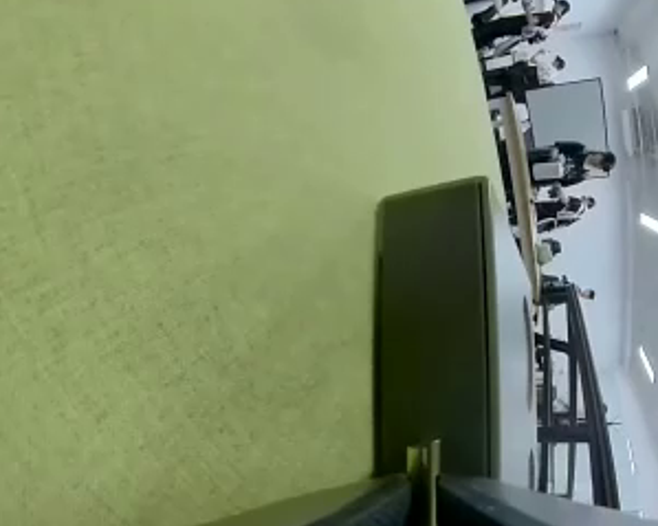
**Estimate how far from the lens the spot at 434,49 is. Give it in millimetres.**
269 millimetres

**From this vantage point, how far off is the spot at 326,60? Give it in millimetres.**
126 millimetres

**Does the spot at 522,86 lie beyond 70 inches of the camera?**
yes

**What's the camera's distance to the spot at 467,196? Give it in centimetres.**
12.1 centimetres

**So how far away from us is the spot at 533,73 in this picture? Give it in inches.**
121.9 inches

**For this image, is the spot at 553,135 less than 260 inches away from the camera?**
yes

